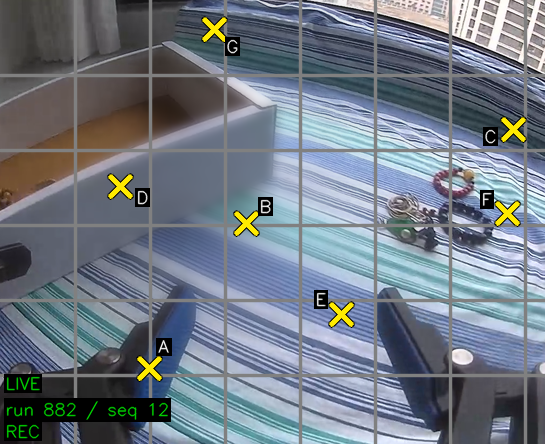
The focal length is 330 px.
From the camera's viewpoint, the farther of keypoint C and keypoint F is keypoint C.
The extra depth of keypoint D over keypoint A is 8 in.
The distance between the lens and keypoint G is 25 in.
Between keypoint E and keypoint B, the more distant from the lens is keypoint B.
